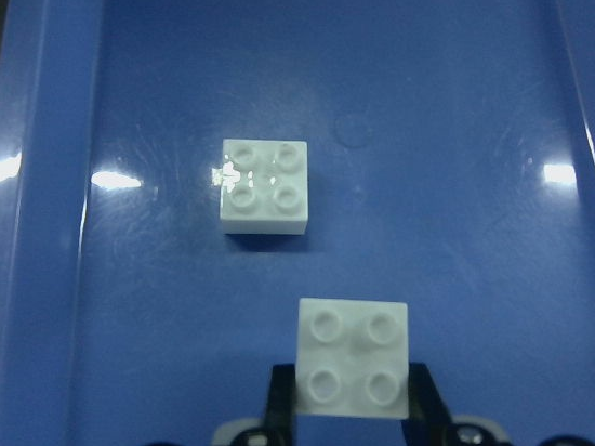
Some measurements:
1. At what distance from the camera does the spot at column 421, row 238 appear (millimetres)?
about 202 millimeters
2. How much distance lies between the spot at column 421, row 238 and the spot at column 362, row 287, point to point (millimetres)?
about 32 millimeters
3. What's the range from the camera to the spot at column 71, row 160 (millimetres)?
about 198 millimeters
4. the depth at the spot at column 362, row 287 (millimetres)?
about 194 millimeters
5. The spot at column 381, row 324 or the spot at column 454, row 420: which one is nearer the camera?
the spot at column 454, row 420
